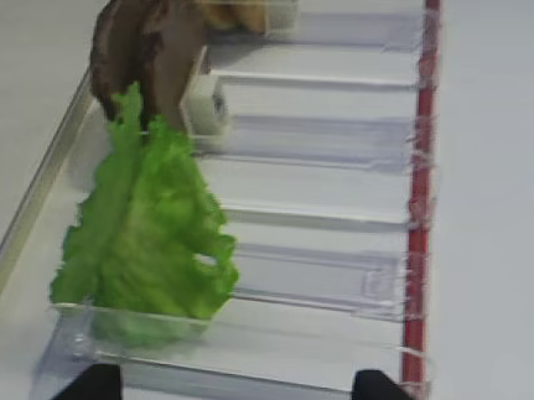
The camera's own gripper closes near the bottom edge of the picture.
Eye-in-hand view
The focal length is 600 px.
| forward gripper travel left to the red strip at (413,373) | 14.7 cm. |
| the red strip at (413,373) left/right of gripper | Right. |
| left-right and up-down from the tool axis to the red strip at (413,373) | 8.2 cm to the right / 8.3 cm down. |
